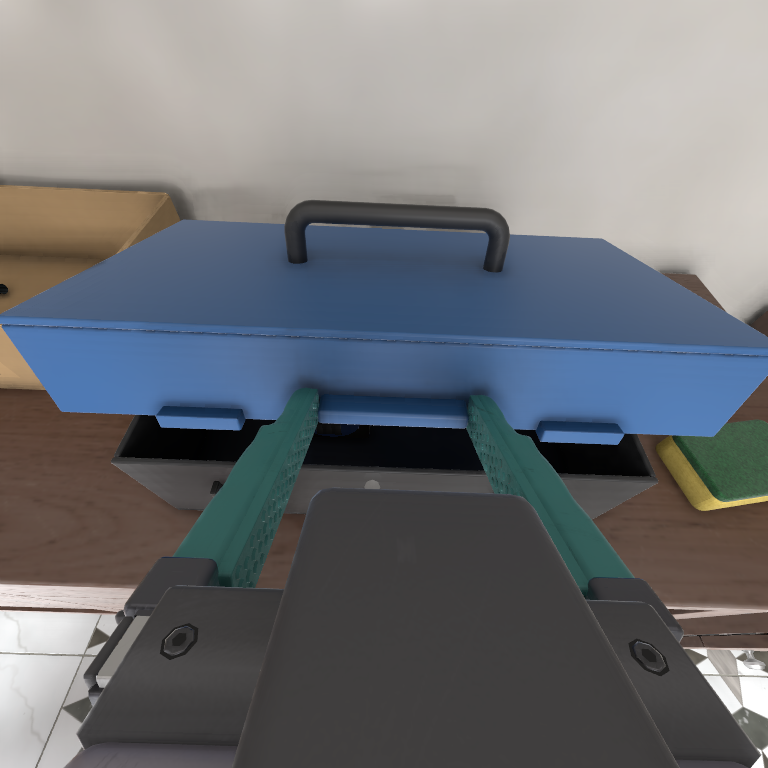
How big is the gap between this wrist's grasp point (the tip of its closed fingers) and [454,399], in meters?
0.030

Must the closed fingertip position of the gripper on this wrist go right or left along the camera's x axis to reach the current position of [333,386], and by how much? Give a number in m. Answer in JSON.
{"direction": "left", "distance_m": 0.028}

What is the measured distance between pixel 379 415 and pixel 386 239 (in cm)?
15.6

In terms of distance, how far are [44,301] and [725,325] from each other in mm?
317

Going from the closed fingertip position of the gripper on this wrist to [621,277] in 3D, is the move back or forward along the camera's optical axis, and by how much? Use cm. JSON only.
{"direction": "forward", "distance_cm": 4.5}

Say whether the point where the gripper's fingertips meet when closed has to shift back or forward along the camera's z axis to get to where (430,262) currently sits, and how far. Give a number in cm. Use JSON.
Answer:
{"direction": "forward", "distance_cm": 5.3}

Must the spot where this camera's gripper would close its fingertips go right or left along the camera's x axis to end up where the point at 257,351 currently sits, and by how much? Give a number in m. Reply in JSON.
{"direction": "left", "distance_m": 0.060}

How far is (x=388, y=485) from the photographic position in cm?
23.3

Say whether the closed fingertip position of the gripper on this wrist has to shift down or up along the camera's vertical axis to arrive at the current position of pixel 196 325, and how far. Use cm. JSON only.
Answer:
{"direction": "up", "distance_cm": 3.6}

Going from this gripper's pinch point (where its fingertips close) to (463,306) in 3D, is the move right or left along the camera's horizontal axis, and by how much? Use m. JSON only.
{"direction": "right", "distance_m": 0.035}

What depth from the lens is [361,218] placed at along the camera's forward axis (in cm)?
19.4

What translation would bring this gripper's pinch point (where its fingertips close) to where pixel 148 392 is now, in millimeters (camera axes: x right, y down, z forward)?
(-119, -7, 2)

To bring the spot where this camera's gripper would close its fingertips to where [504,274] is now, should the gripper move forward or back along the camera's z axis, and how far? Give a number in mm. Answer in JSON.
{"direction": "forward", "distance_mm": 41}

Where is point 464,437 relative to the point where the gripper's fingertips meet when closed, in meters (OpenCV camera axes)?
(0.073, 0.040, 0.166)

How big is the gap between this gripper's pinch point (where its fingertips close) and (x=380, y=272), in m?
0.085

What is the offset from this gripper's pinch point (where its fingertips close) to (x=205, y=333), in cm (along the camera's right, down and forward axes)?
(-8.1, -3.3, -1.8)

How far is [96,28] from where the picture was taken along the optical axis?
1.086ft

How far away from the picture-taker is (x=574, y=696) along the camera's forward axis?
0.089 feet

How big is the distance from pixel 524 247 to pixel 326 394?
18.8 centimetres

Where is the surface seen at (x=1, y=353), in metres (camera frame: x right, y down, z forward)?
(-0.334, -0.027, 0.305)
